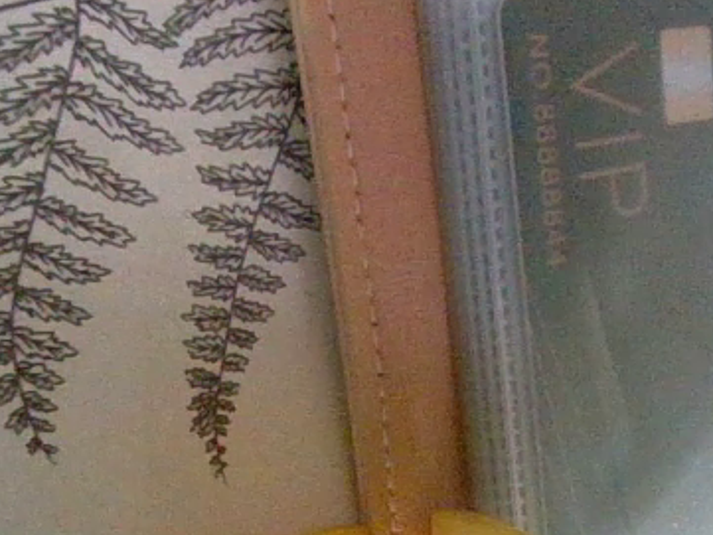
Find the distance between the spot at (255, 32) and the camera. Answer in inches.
3.2

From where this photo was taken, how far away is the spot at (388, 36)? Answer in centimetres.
8.3

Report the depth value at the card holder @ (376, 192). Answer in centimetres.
8.4

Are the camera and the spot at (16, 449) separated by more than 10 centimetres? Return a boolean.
false

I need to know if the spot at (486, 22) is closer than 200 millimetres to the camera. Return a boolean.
true

